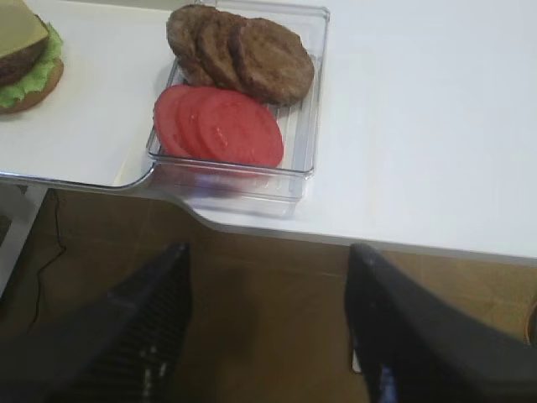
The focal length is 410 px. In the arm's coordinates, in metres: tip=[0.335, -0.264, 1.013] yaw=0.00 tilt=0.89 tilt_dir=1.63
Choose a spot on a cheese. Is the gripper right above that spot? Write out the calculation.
Cheese: pixel (21, 28)
Spot straight below the gripper: (288, 357)
Error right in the image ≈ -0.242 m
Error up in the image ≈ 0.280 m
Image right, in the arm's axes = (cos(yaw), sin(yaw)) = (cos(0.00), sin(0.00)) = (1.000, 0.000)
Image up, in the arm's axes = (-sin(yaw), cos(yaw)) = (0.000, 1.000)
Move = error right * image right + error up * image up = -0.242 * (1.000, 0.000) + 0.280 * (0.000, 1.000) = (-0.242, 0.280) m
Goal = tip + move = (0.335, -0.264) + (-0.242, 0.280) = (0.093, 0.016) m
Distance to move = sqrt((-0.242)^2 + 0.280^2) = 0.370 m
Lined up (within 0.02 m)? 0.370 >= 0.02, so no
